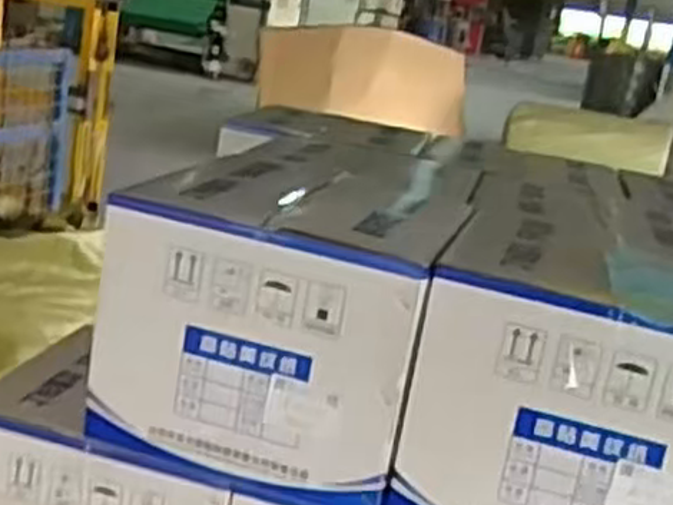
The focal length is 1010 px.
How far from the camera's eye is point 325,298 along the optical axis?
2.799ft

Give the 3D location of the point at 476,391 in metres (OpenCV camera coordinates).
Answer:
(0.117, 0.117, 0.849)

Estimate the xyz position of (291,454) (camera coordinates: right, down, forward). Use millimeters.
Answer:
(-40, 179, 891)

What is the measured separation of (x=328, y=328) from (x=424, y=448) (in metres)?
0.133

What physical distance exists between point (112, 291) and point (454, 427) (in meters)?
0.327

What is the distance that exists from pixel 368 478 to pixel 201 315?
0.674 ft

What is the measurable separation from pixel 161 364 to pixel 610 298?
39.7 centimetres

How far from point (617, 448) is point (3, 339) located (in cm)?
185.3

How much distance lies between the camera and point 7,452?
0.961 m

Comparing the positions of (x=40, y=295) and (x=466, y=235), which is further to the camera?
(x=40, y=295)

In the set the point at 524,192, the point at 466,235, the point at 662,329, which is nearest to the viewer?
the point at 662,329

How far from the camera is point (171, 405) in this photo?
3.006 feet

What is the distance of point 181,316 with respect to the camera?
89.5 centimetres

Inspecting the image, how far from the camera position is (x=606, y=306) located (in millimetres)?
808

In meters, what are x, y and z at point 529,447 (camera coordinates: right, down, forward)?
(0.161, 0.163, 0.847)

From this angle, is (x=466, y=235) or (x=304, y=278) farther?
(x=466, y=235)

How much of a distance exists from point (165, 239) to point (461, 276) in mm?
259

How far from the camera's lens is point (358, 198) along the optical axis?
3.307 ft

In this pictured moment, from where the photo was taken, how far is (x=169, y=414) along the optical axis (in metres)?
0.918

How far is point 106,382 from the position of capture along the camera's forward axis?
932 millimetres

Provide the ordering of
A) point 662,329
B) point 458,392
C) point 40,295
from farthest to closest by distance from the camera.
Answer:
point 40,295 > point 458,392 > point 662,329

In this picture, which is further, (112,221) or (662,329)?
(112,221)

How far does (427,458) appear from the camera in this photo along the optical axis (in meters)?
0.871
